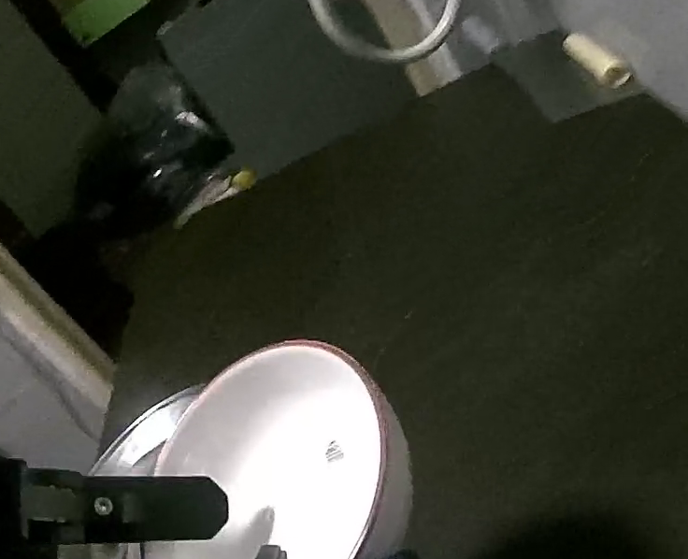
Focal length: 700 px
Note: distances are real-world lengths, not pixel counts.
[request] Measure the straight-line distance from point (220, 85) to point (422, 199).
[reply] 34.0 inches
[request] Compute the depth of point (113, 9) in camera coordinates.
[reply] About 74.1 inches.
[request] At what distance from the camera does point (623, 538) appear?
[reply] Roughly 9.6 inches.
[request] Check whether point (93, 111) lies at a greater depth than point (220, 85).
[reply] yes
